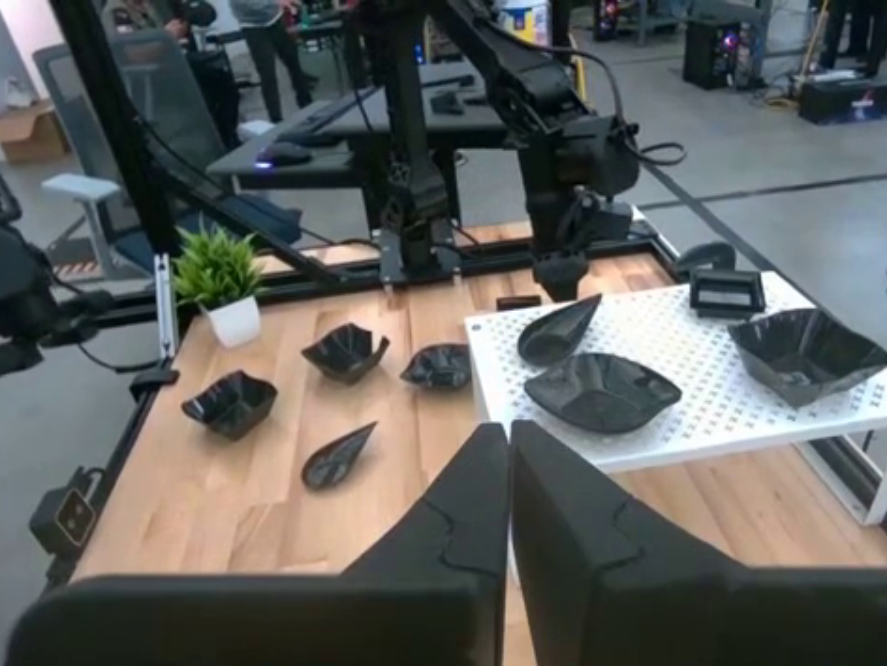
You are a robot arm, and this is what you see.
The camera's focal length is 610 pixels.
the glossy black plate at (600, 392) - width (centimetres): 8.7
Euclidean the glossy black plate at (600, 392)–the white perforated board at (730, 416) (centimetres): 10.0
